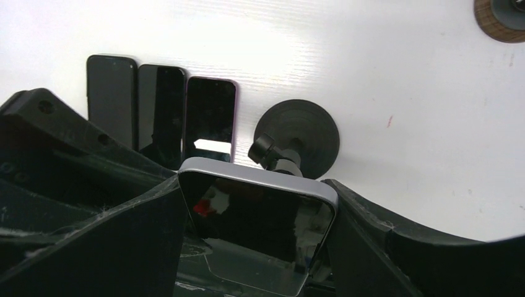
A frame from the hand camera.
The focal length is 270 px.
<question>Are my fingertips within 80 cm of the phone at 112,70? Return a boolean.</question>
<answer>True</answer>
